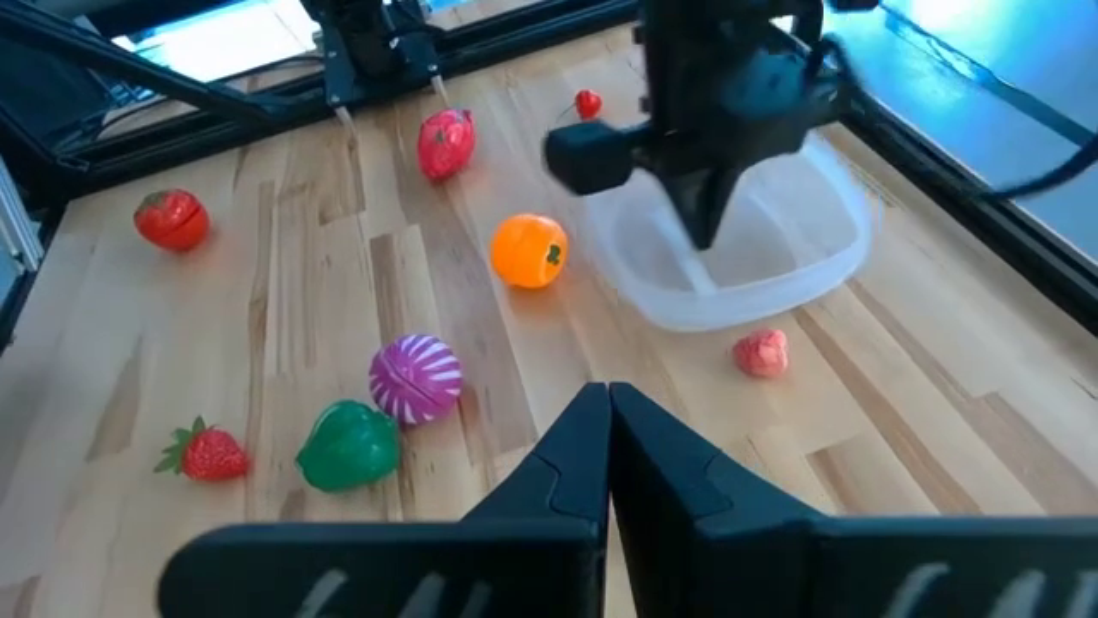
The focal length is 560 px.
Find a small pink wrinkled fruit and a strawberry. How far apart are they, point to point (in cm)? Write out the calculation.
Small pink wrinkled fruit: at (760, 351), depth ≈ 32.6 cm
Strawberry: at (203, 455), depth ≈ 33.6 cm
Gap in the image plane ≈ 34.0 cm
Depth gap = 33.6 − 32.6 = 1.0 cm
Distance = √(gap in the image plane² + depth gap²) = √(34.0² + 1.0²) = 34.0 cm
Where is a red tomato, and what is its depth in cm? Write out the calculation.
Location: (168, 215)
Opposite edges: (156, 244), (190, 194)
Apparent span = √((190 − 156)² + (244 − 194)²) = 60 px
Physical span ≈ 5.1 cm
Distance from the camera = focal length × physical span / apparent span = 560 × 5.1 / 60 = 47.6 cm
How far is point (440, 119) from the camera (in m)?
0.487
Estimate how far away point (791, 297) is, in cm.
34.8
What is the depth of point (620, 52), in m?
0.588
